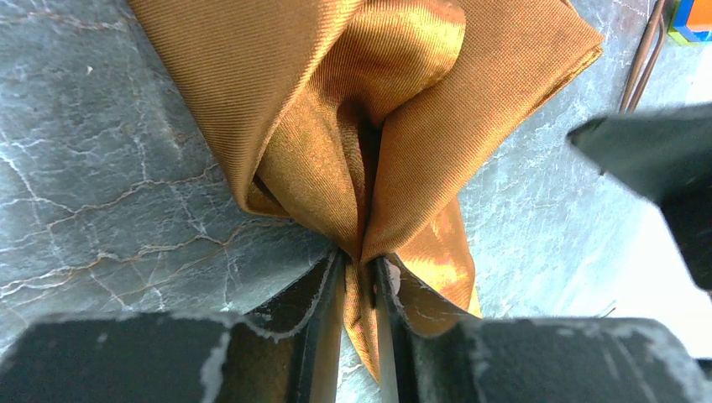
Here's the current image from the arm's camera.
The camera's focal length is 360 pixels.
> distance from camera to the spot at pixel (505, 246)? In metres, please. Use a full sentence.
The distance between the lens and the spot at pixel (505, 246) is 0.27 metres.
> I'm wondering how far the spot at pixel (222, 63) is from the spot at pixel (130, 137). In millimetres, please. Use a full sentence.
In the real scene, the spot at pixel (130, 137) and the spot at pixel (222, 63) are separated by 31 millimetres, point to point.
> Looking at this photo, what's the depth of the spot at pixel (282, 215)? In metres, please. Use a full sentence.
From where the picture was taken, the spot at pixel (282, 215) is about 0.13 metres away.
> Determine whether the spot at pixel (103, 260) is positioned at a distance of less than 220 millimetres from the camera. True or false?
True
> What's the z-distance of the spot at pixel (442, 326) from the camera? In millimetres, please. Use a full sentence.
The spot at pixel (442, 326) is at a depth of 67 millimetres.
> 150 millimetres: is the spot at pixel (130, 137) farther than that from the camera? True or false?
False
